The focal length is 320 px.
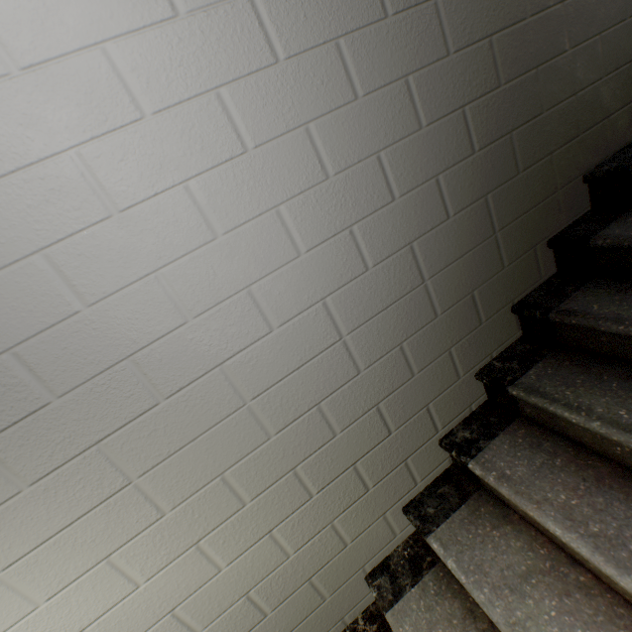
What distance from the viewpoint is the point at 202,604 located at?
1.14m

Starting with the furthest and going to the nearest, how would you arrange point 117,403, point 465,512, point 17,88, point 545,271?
point 545,271 → point 465,512 → point 117,403 → point 17,88

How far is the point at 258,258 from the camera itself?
0.98m

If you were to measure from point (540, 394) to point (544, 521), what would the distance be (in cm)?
42

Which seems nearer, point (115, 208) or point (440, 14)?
point (115, 208)

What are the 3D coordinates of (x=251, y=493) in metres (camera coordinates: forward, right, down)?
(1.13, -0.23, 0.63)

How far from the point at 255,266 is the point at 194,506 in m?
0.82

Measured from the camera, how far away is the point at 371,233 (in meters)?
1.11

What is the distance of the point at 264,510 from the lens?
116 cm

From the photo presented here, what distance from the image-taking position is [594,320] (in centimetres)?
116

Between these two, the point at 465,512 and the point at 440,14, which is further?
the point at 465,512

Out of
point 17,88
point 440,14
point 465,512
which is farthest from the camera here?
point 465,512

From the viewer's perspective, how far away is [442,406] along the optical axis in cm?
141

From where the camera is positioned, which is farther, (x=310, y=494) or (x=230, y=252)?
(x=310, y=494)

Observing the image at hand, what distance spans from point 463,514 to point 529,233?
4.04ft

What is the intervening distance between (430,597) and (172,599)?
3.20ft

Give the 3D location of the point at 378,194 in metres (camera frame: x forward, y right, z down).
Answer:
(1.09, 0.22, -0.42)

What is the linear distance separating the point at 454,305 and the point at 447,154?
578 millimetres

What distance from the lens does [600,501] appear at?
3.26 feet

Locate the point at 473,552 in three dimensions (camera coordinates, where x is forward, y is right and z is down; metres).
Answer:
(1.18, 0.59, 0.88)

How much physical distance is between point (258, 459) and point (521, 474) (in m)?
0.96

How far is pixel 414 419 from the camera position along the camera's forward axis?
1.36 meters

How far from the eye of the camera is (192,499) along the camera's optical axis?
3.45ft
